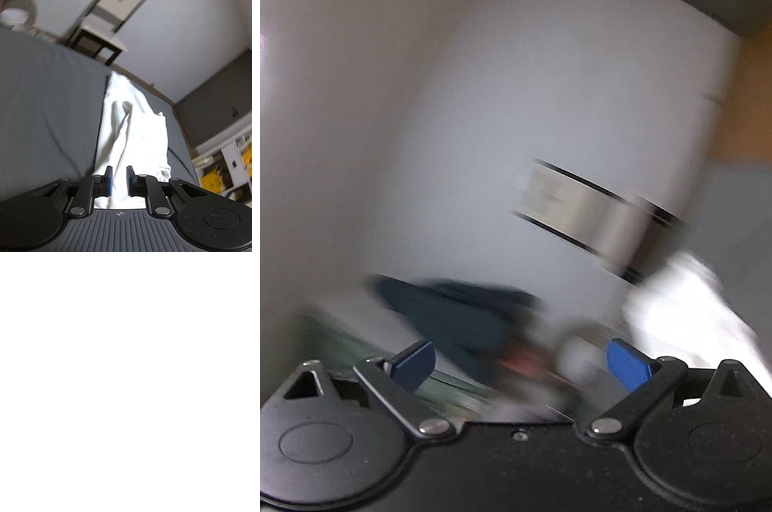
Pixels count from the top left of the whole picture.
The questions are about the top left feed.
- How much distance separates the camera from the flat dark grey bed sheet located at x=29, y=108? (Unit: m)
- 0.179 meters.
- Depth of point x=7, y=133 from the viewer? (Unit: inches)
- 5.4 inches.
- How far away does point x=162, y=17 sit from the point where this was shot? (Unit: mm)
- 1216 millimeters.
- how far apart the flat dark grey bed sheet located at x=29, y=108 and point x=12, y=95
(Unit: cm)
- 3.6 centimeters.
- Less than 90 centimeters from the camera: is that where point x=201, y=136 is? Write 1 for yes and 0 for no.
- 0
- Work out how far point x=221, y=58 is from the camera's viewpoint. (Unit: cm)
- 176.3 centimeters.
